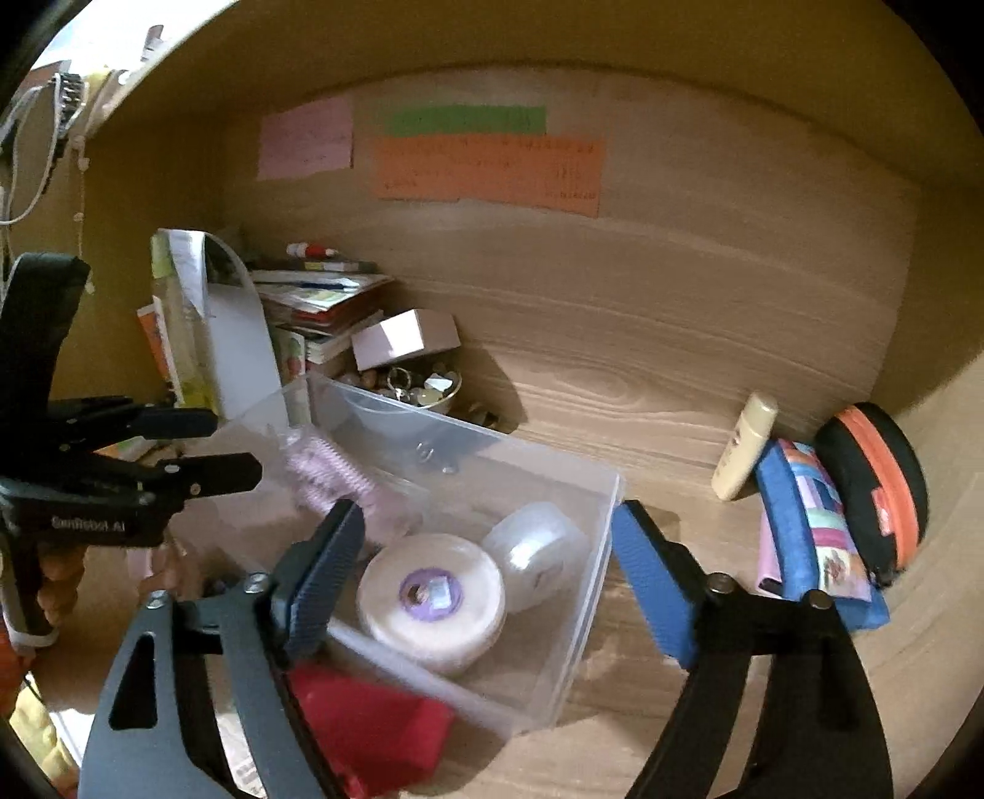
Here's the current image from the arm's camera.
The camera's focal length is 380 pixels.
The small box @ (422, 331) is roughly 4 cm across.
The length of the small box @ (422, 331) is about 10 cm.
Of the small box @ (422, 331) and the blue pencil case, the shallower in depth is the blue pencil case.
